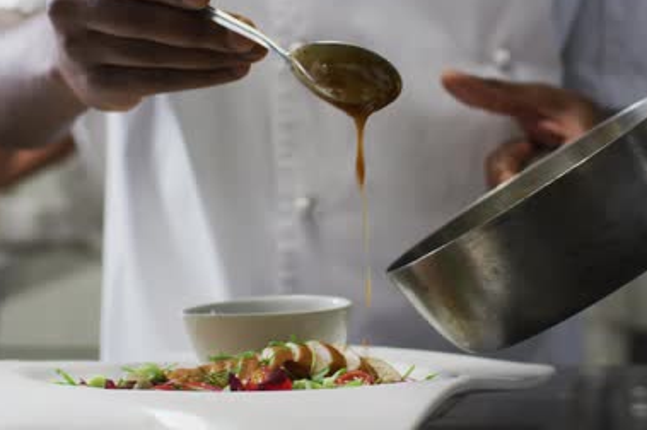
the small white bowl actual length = 10.5 cm.
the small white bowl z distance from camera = 105.3 cm.
